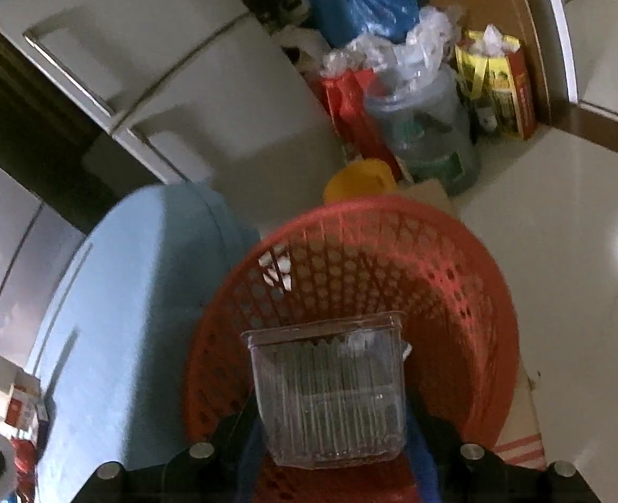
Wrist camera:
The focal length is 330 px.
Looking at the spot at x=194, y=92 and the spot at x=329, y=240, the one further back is the spot at x=194, y=92.
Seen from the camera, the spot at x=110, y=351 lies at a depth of 252 millimetres.
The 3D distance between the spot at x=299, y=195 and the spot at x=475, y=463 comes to 1043 millimetres.
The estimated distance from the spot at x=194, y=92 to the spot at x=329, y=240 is 731 millimetres.
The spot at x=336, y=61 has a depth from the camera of 888 millimetres.
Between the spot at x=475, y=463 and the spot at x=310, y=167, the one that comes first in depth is the spot at x=475, y=463.
